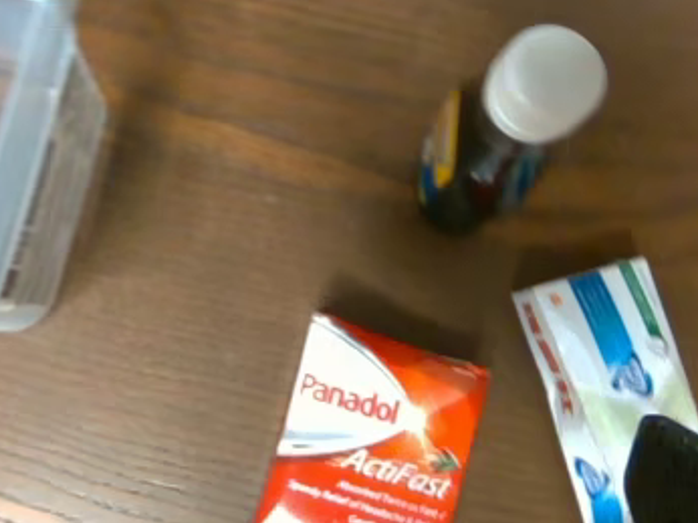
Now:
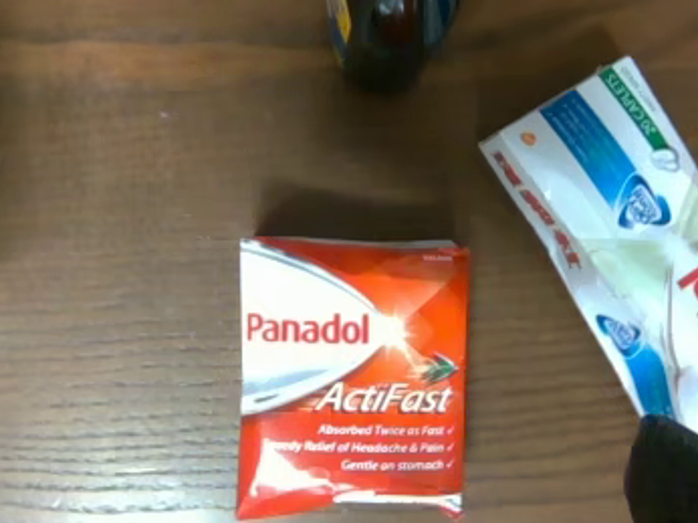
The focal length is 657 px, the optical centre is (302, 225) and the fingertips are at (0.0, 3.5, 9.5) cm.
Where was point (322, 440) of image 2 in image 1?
[338, 493]
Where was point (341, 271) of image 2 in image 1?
[388, 360]
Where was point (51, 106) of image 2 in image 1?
[184, 165]
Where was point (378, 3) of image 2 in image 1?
[473, 168]
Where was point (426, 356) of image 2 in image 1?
[437, 448]
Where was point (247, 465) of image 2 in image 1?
[268, 498]
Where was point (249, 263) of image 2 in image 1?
[315, 333]
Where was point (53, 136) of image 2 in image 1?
[177, 189]
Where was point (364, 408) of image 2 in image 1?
[378, 476]
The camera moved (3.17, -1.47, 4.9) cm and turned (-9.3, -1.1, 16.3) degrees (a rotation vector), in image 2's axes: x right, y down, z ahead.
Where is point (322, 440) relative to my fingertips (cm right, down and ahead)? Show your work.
In image 1: (338, 493)
Lens distortion: small
With the camera's turn undone = (338, 493) rotated by (9.3, 1.1, -16.3) degrees = (404, 356)
Shift in y = 356 - 440 = -84 px
Pixels from centre = 356 - 225 = 131 px
Depth = (focal length * move down - pixels from centre * move ahead) / shift = (657 * (-1.47) - 131 * 4.9) / (-84) = (-965.79 - 641.9) / (-84) = -1607.69 / (-84) = 19.1 cm
Right of the camera = (x - centre x) * depth / focal length = (322 - 302) * 19.1 / 657 = 0.6 cm
Down from the camera = (y - centre y) * depth / focal length = (440 - 225) * 19.1 / 657 = 6.3 cm
Offset = (right, down, depth) - fingertips = (0.6, 6.3, 19.1) - (0.0, 3.5, 9.5) = (0.6, 2.8, 9.6) cm
Between the fingers? no
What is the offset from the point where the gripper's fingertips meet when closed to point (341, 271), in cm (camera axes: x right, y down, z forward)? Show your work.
In image 1: (388, 360)
Lens distortion: small
With the camera's turn undone = (388, 360) rotated by (9.3, 1.1, -16.3) degrees = (418, 222)
Shift in x = 418 - 341 = 77 px
Pixels from centre = 418 - 302 = 116 px
Depth = (focal length * move right - pixels from centre * move ahead) / shift = (657 * 3.17 - 116 * 4.9) / 77 = (2082.69 - 568.4) / 77 = 1514.29 / 77 = 19.7 cm
Right of the camera = (x - centre x) * depth / focal length = (341 - 302) * 19.7 / 657 = 1.2 cm
Down from the camera = (y - centre y) * depth / focal length = (271 - 225) * 19.7 / 657 = 1.4 cm
Offset = (right, down, depth) - fingertips = (1.2, 1.4, 19.7) - (0.0, 3.5, 9.5) = (1.2, -2.1, 10.2) cm
Between the fingers? no
